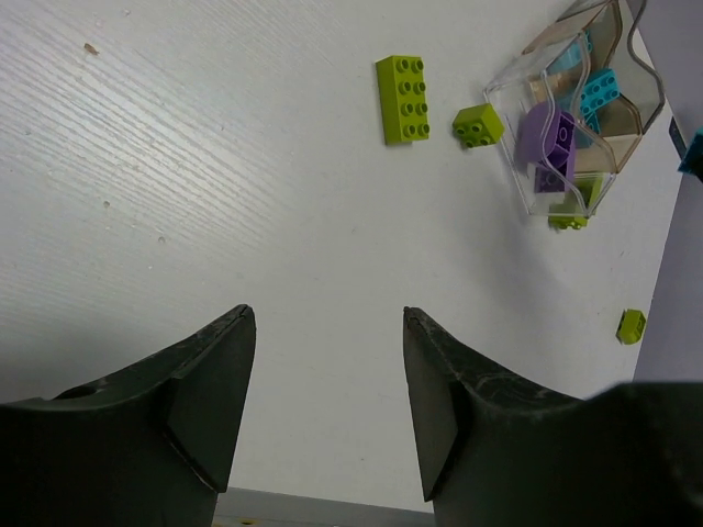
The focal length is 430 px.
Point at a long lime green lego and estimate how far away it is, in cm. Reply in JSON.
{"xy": [401, 79], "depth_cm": 32.7}
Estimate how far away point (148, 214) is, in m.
0.245
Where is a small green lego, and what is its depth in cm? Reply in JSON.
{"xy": [477, 125], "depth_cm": 37.4}
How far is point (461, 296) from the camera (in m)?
0.422
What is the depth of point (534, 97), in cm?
46.0
